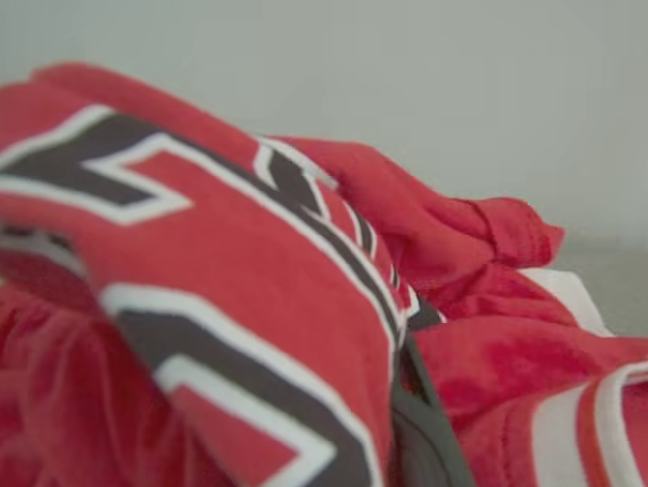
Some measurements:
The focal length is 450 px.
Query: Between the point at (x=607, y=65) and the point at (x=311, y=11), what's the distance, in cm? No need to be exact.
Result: 29
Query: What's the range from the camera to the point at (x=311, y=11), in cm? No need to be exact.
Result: 36
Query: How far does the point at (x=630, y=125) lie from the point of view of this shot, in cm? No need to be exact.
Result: 49
